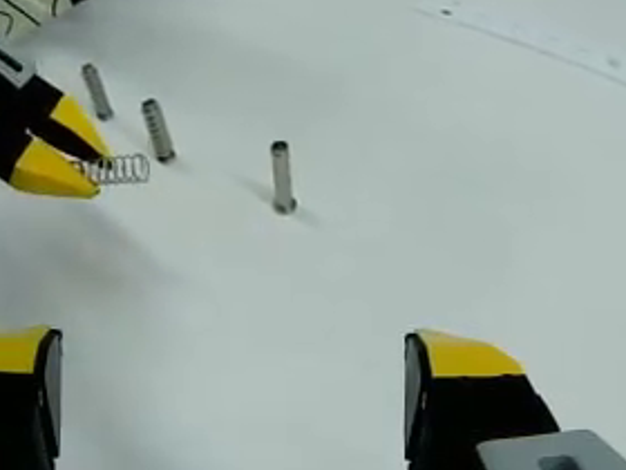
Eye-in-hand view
Can you tell how far the pins at (x=280, y=173) is from the camera? Answer in millimeters. Just the number.
311

Check whether the surface at (x=79, y=430) lies at a greater depth than the surface at (x=490, y=336).
No

Distance between the surface at (x=490, y=336) and the pins at (x=280, y=173) please
Answer in millimeters. Just the number.
173

Give me the range from the camera to the surface at (x=432, y=258). Answer in millimeters. Just the number.
312

How far is the surface at (x=141, y=130) from where the picture was taken? Answer in millimeters. Just the number.
398

Distance of the surface at (x=437, y=274) from the lens? Answer in millimeters. Just the number.
304

